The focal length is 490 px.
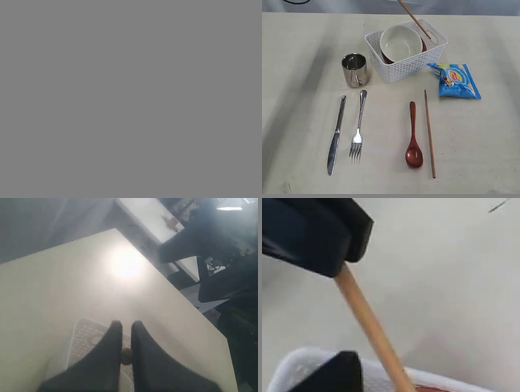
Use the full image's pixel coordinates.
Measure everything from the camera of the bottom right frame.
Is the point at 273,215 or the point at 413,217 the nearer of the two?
the point at 273,215

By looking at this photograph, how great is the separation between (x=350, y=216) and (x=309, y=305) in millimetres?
278

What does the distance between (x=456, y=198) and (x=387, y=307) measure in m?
0.12

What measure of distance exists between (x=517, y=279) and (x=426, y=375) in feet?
0.42

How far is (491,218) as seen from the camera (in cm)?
43.2

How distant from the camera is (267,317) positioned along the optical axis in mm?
470

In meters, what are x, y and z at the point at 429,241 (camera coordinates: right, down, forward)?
(0.034, -0.048, 0.445)

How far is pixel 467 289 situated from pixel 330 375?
1.046ft

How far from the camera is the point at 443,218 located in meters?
0.45

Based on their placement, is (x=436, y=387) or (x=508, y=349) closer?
(x=436, y=387)

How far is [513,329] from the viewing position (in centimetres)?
38.6

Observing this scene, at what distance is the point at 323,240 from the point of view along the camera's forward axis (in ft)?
0.60

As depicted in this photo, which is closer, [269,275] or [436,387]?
[436,387]

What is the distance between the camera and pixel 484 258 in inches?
16.50

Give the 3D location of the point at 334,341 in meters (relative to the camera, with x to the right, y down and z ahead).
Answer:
(-0.047, 0.039, 0.436)

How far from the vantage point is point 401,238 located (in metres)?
0.46

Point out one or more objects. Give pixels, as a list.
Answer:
- chopstick (396,370)

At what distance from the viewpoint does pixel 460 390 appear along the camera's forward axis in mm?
304
